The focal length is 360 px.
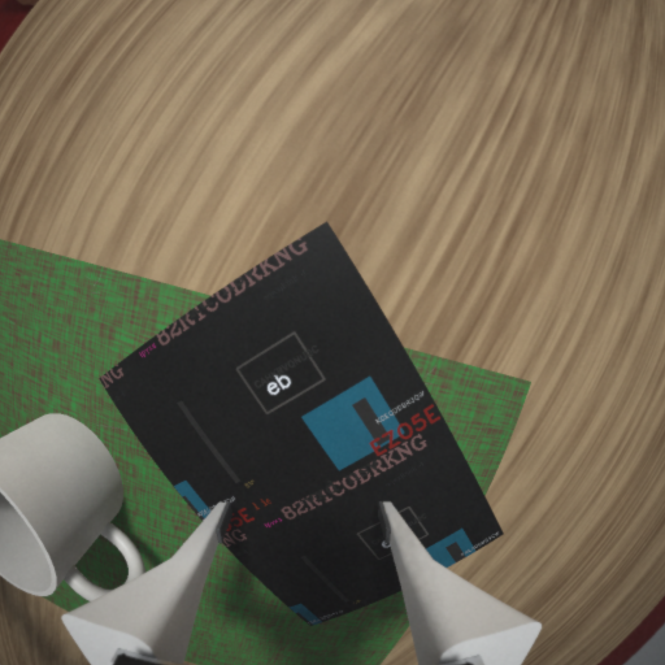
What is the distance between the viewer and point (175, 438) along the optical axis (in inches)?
6.01

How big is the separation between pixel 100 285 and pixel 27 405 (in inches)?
3.97

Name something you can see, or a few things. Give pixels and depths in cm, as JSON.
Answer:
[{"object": "mug", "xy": [51, 500], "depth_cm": 11.6}, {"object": "book", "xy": [303, 430], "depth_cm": 15.4}]

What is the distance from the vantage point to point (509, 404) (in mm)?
177

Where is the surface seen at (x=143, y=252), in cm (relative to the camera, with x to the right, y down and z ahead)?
(-9.4, -4.0, 16.0)

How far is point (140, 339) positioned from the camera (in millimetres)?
165

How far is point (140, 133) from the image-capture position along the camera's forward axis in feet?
0.496

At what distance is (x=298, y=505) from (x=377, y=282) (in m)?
0.113

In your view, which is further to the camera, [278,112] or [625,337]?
[625,337]

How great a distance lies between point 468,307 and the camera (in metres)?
0.169

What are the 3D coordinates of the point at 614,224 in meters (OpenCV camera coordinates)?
(0.173, -0.065, 0.166)

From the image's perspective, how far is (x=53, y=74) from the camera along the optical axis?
14.0 centimetres

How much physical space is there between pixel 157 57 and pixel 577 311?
0.910ft

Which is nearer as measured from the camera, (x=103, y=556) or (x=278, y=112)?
(x=278, y=112)

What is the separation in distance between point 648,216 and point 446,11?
0.600 feet

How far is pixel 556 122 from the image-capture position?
0.516 ft

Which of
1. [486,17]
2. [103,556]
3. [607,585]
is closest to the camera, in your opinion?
[486,17]

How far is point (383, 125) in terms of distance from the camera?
0.156m
